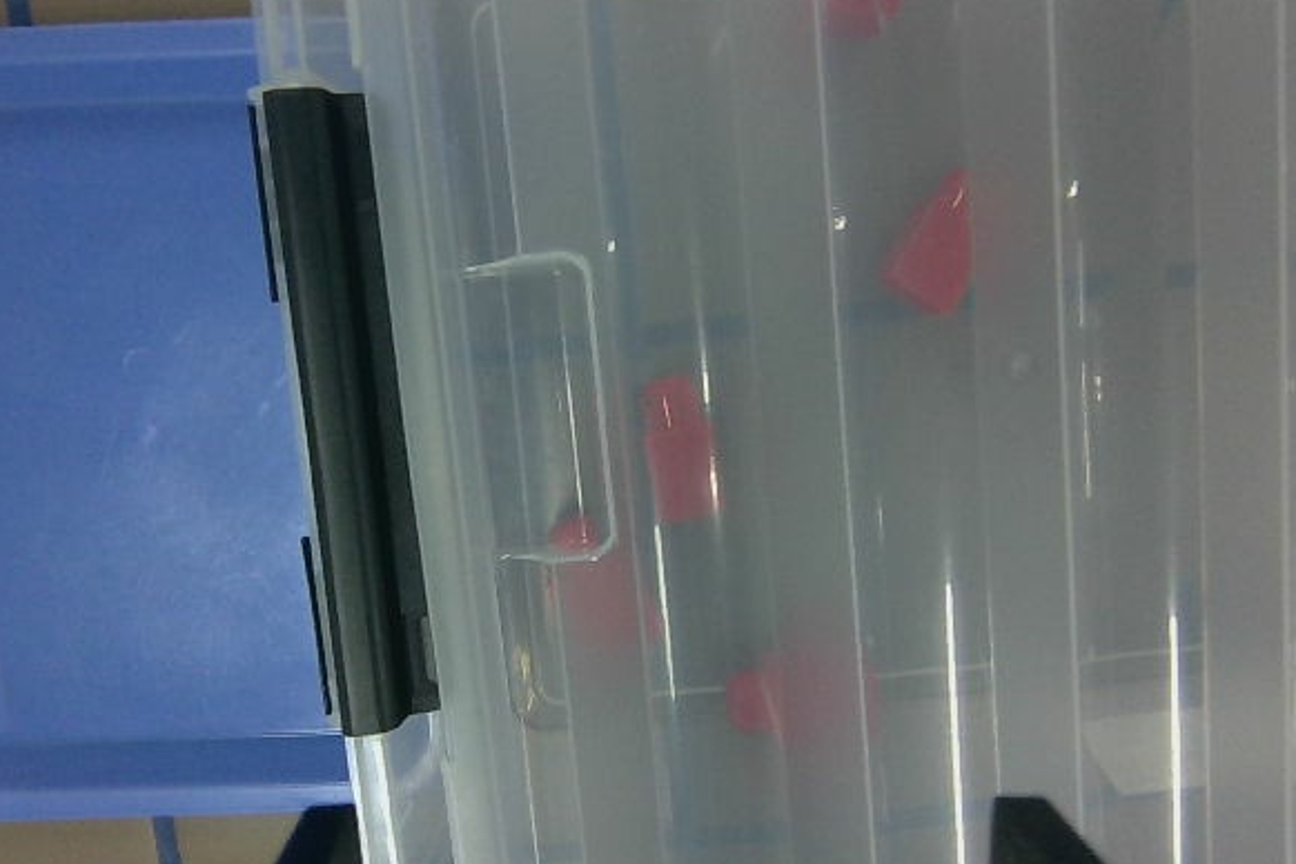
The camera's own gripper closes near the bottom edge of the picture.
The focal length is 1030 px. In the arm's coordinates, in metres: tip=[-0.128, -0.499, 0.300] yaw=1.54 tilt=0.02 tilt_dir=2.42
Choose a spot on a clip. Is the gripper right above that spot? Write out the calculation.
Clip: pixel (350, 415)
Going straight down, the gripper lands at: (616, 514)
Offset right in the image ≈ -0.074 m
Offset up in the image ≈ 0.057 m
Image right, in the arm's axes = (cos(yaw), sin(yaw)) = (cos(1.54), sin(1.54)) = (0.031, 1.000)
Image up, in the arm's axes = (-sin(yaw), cos(yaw)) = (-1.000, 0.031)
Move = offset right * image right + offset up * image up = -0.074 * (0.031, 1.000) + 0.057 * (-1.000, 0.031) = (-0.059, -0.072) m
New position = tip + move = (-0.128, -0.499) + (-0.059, -0.072) = (-0.187, -0.571) m
Length of the move = sqrt((-0.059)^2 + (-0.072)^2) = 0.093 m
Lined up (within 0.02 m)? 0.093 >= 0.02, so no
